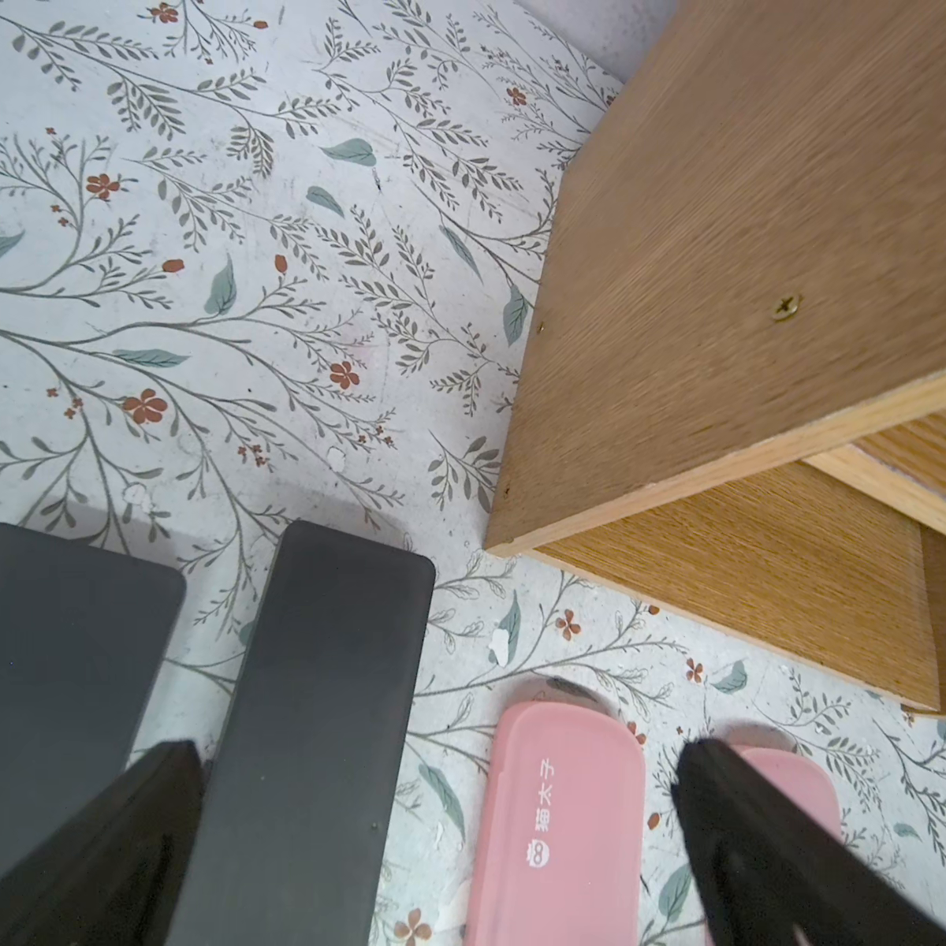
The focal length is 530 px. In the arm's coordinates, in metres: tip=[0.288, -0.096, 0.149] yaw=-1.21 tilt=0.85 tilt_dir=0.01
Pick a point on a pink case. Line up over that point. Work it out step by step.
Pink case: at (560, 865)
Where the gripper would land: (340, 709)
Error right in the picture ≈ 0.099 m
Error up in the picture ≈ -0.063 m
Picture right, in the arm's axes = (cos(yaw), sin(yaw)) = (cos(-1.21), sin(-1.21)) = (0.353, -0.936)
Picture up, in the arm's axes = (-sin(yaw), cos(yaw)) = (0.936, 0.353)
Move = error right * picture right + error up * picture up = 0.099 * (0.353, -0.936) + (-0.063) * (0.936, 0.353) = (-0.024, -0.115) m
New position = tip + move = (0.288, -0.096) + (-0.024, -0.115) = (0.264, -0.211) m
Length of the move = sqrt((-0.024)^2 + (-0.115)^2) = 0.117 m
Lined up already (within 0.02 m)? 0.117 >= 0.02, so no
